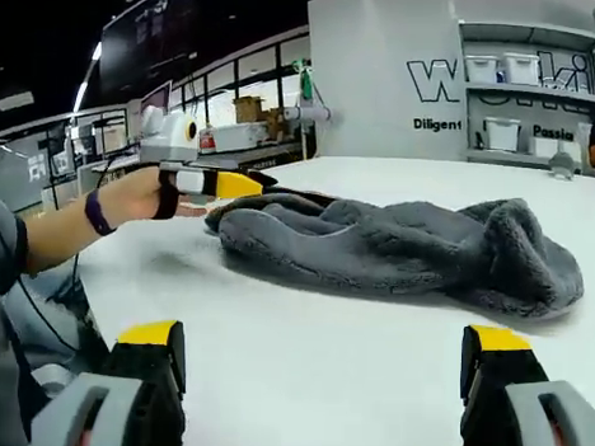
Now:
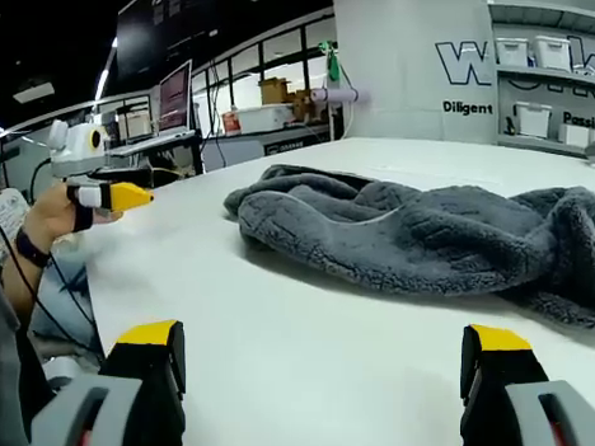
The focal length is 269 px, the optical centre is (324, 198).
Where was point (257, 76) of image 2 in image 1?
[232, 93]
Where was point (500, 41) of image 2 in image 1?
[470, 58]
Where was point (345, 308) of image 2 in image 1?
[310, 304]
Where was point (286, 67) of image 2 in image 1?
[261, 85]
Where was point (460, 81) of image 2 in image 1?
[431, 99]
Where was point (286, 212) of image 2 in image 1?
[260, 227]
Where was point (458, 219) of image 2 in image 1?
[405, 230]
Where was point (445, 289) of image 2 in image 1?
[392, 286]
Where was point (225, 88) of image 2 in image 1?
[200, 104]
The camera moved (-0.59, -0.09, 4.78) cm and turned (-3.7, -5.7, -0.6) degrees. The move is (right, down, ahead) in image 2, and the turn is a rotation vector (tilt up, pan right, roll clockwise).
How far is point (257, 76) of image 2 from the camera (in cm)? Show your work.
Same point in image 1: (232, 93)
Lens distortion: too large to triangulate
Estimated depth: about 435.4 cm
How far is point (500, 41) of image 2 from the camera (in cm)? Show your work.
Same point in image 1: (470, 58)
Lens distortion: too large to triangulate
Estimated depth: about 149.7 cm
